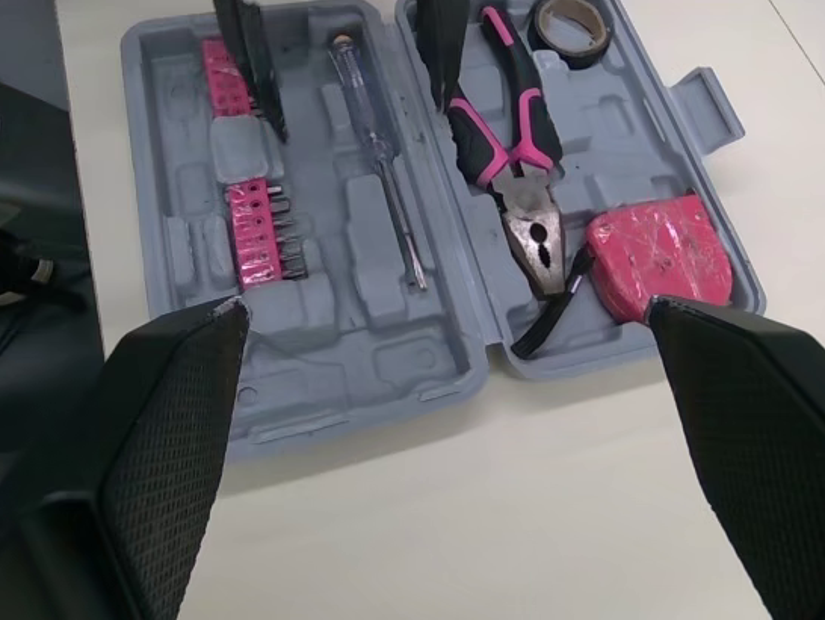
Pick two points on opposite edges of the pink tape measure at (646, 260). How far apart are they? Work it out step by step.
Physical size ≈ 6.0 cm
Edges: (591, 272), (723, 245)
Size in pixels = √((723 − 591)² + (272 − 245)²) = 135 px
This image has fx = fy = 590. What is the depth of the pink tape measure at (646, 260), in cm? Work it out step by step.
Distance = focal length × physical size / size in pixels = 590 × 6.0 / 135 = 26.2 cm
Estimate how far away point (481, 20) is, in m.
0.301
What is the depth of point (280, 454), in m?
0.217
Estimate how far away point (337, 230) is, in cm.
24.6
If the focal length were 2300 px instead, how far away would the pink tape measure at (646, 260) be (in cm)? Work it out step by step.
Distance = focal length × physical size / size in pixels = 2300 × 6.0 / 135 = 102.2 cm
